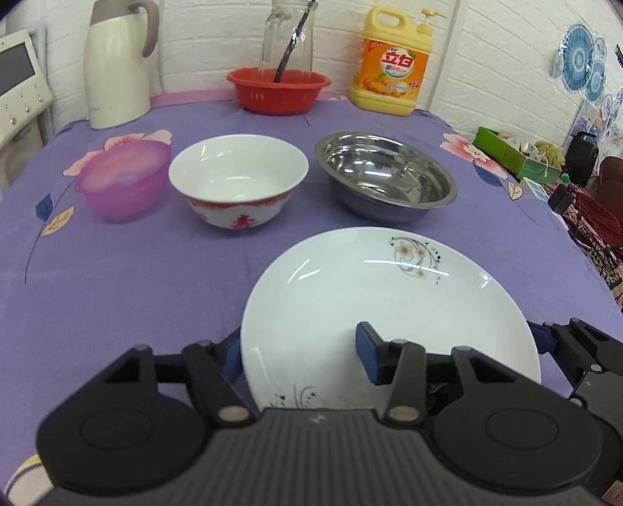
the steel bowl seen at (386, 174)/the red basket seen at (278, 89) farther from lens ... the red basket
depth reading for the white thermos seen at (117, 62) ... 30.3cm
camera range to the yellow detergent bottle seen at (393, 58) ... 45.6cm
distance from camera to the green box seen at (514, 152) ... 65.0cm
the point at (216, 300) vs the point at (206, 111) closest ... the point at (216, 300)
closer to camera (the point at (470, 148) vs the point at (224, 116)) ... the point at (224, 116)
